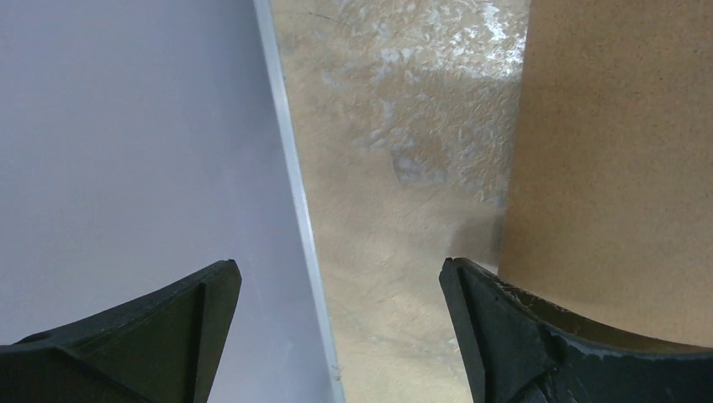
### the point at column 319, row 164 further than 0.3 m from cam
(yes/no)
no

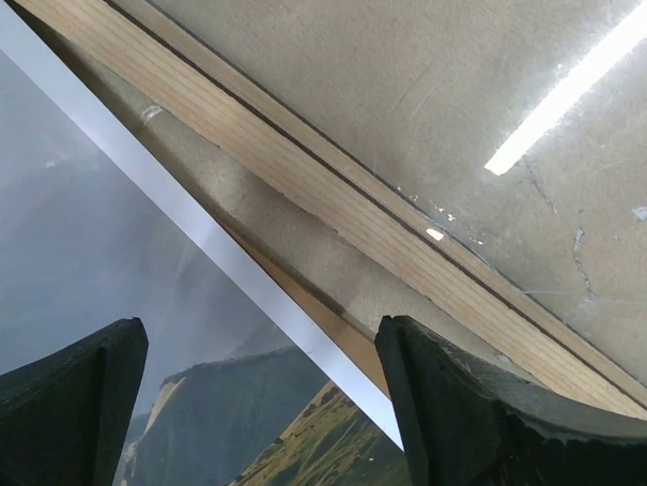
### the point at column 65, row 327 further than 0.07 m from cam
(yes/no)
yes

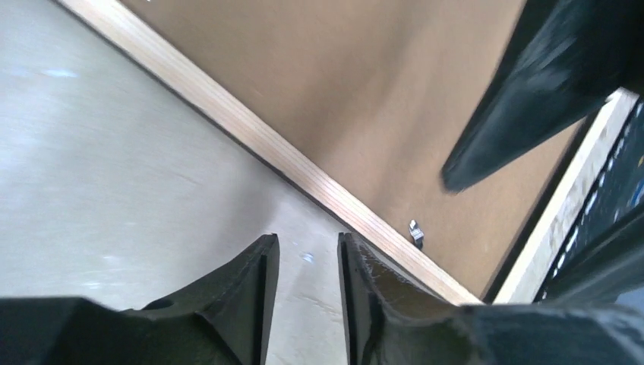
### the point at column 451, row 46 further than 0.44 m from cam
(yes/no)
no

